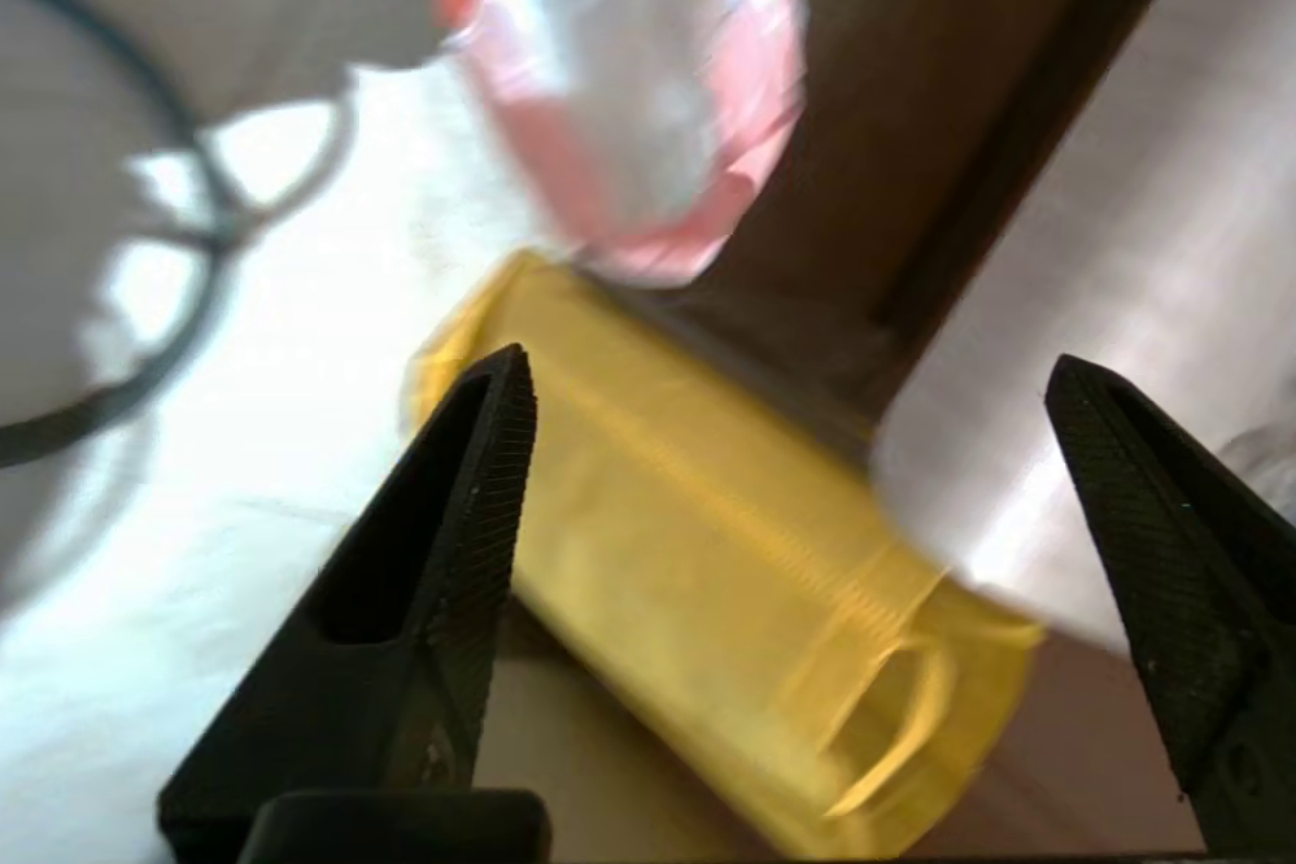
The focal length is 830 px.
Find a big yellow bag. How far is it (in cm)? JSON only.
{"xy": [707, 554], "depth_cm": 37.1}
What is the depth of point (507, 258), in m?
0.55
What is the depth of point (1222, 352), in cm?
30.3
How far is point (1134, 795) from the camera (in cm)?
55.4
